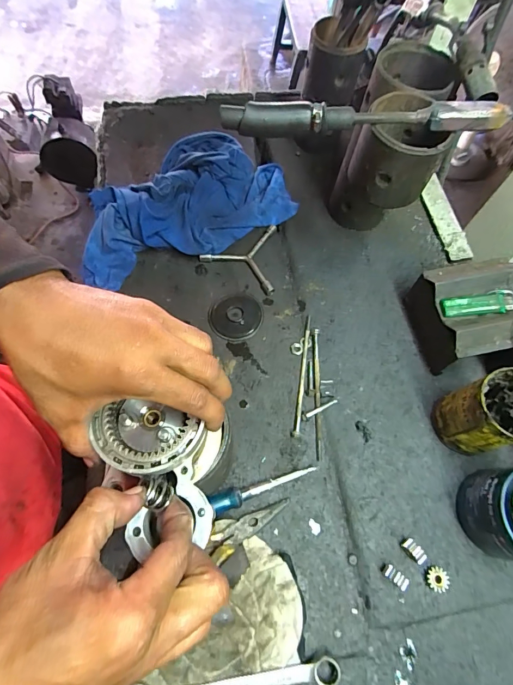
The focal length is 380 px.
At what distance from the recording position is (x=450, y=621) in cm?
41.5

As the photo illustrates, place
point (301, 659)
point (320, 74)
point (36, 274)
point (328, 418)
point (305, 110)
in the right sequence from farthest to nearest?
point (320, 74) > point (328, 418) > point (301, 659) > point (305, 110) > point (36, 274)

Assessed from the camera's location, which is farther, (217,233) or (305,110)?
(217,233)

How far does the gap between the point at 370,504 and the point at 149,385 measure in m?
0.334

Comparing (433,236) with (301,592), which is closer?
(301,592)

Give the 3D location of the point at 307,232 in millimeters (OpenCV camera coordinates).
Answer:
(81, -176, 598)

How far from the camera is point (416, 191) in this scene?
40.2 centimetres

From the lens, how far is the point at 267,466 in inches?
18.36

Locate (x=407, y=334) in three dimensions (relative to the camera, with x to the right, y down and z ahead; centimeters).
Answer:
(21.3, -1.3, 53.6)

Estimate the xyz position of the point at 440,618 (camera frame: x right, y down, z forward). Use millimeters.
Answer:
(194, 288, 415)

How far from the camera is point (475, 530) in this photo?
42.4 cm

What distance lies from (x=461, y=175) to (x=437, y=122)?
1.825m

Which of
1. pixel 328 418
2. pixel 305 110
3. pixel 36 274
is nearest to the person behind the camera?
pixel 36 274

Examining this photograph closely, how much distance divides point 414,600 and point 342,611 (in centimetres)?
7.9

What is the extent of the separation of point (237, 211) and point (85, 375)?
1.412ft

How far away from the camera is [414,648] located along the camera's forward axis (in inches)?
15.97

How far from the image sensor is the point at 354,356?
0.520 metres

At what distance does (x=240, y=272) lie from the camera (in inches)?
22.42

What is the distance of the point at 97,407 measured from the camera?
251mm

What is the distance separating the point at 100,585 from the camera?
0.677 feet

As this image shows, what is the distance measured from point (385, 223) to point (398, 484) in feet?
1.291

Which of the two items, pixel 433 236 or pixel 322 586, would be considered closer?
pixel 322 586

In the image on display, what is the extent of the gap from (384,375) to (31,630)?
0.439 m
